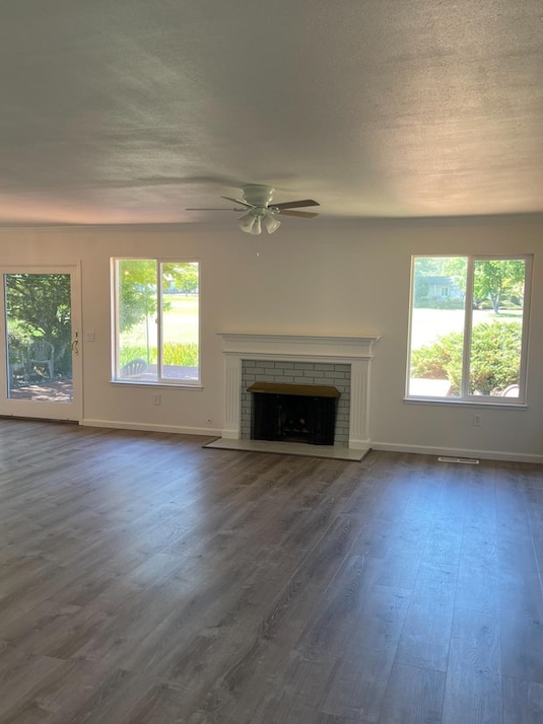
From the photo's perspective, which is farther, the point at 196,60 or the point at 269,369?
the point at 269,369

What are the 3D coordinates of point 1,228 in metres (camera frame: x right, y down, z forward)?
(-3.35, -1.65, 7.64)

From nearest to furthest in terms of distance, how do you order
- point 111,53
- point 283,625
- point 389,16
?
1. point 389,16
2. point 111,53
3. point 283,625

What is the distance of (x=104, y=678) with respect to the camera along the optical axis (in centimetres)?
236

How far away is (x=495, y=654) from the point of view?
8.44 ft

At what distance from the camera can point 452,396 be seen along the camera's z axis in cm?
634

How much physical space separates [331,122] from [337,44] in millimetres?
895

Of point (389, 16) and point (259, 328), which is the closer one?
point (389, 16)

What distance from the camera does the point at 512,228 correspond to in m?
6.00

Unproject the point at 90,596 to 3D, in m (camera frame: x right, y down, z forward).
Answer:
(-0.92, 1.19, 3.05)

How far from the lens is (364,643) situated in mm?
2648

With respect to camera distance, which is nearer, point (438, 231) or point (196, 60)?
point (196, 60)

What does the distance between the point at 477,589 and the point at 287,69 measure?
2709 millimetres

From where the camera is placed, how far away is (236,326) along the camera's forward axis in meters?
6.98

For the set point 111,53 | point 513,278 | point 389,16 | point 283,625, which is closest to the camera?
point 389,16

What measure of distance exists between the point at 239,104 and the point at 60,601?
2552 mm

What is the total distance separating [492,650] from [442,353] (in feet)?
13.5

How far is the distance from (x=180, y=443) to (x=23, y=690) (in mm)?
4414

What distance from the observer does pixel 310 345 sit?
260 inches

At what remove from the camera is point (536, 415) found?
599cm

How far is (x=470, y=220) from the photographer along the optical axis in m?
6.12

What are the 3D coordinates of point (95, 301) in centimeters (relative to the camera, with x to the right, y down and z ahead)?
(-214, -73, 746)

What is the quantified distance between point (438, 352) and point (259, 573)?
378 cm
